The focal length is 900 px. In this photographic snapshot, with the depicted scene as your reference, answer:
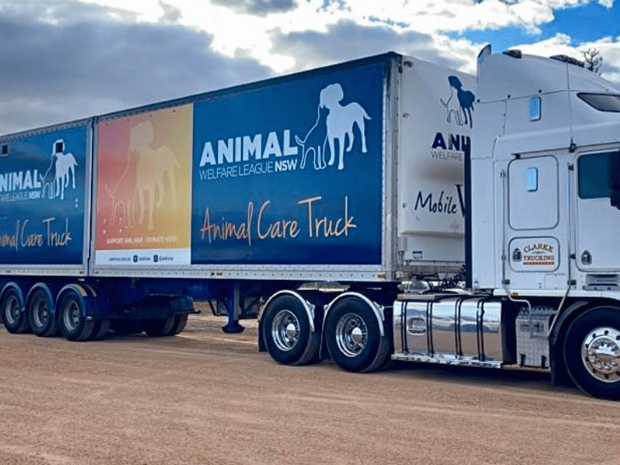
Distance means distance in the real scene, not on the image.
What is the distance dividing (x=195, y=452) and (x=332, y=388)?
3.95 metres

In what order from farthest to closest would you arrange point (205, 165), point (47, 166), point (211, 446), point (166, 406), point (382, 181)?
point (47, 166) > point (205, 165) > point (382, 181) > point (166, 406) > point (211, 446)

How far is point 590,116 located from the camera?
10551mm

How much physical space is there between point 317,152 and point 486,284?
126 inches

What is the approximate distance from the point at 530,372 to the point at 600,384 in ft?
10.1

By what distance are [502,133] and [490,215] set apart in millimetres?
1039

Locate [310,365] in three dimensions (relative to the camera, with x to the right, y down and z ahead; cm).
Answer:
(1, 197, 1334)

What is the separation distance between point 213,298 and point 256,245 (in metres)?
2.05

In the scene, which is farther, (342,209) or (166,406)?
(342,209)

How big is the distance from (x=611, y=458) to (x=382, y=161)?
5833 mm

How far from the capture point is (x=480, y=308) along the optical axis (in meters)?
11.3

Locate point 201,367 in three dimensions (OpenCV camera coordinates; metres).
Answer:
(-1.60, 1.98, 13.26)

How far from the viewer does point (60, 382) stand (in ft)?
37.6

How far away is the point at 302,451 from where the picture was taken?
7.33 metres

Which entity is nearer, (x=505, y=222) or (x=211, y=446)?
(x=211, y=446)

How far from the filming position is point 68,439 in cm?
773

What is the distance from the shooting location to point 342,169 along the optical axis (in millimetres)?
12586

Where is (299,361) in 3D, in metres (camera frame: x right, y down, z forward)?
(-0.16, 1.89, 13.17)

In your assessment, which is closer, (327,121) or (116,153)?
(327,121)

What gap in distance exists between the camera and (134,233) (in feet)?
53.6

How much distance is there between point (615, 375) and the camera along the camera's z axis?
10.00 meters

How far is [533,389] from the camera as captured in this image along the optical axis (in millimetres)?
11190

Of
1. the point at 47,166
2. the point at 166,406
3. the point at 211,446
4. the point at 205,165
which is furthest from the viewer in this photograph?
the point at 47,166
